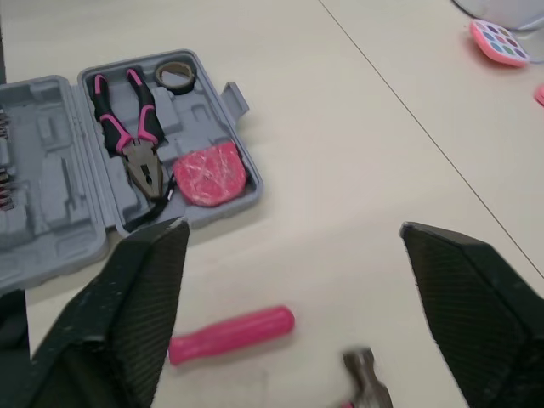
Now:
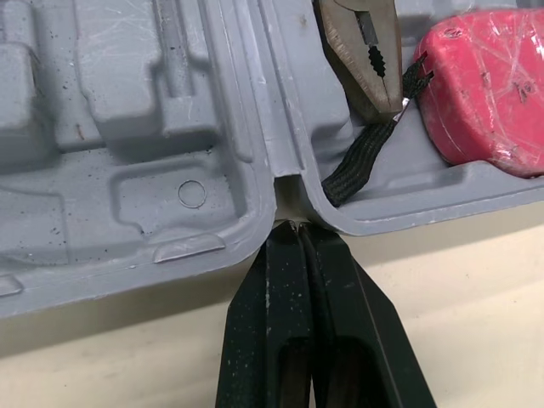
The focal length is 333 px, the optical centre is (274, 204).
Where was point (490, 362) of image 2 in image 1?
[325, 255]
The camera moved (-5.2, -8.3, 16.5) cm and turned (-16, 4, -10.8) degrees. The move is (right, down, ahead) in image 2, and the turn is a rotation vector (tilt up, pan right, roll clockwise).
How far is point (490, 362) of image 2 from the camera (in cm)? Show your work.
Same point in image 1: (325, 255)
Lens distortion: small
Without the rotation = (325, 255) rotated by (16, -4, 10.8) degrees = (300, 168)
Shift in y = 168 − 362 = -194 px
Pixels from centre = 168 − 204 = -36 px
Depth = (focal length × move down − pixels from centre × move ahead) / shift = (333 × (-8.3) − (-36) × 16.5) / (-194) = (-2763.9 − (-594)) / (-194) = -2169.9 / (-194) = 11.2 cm
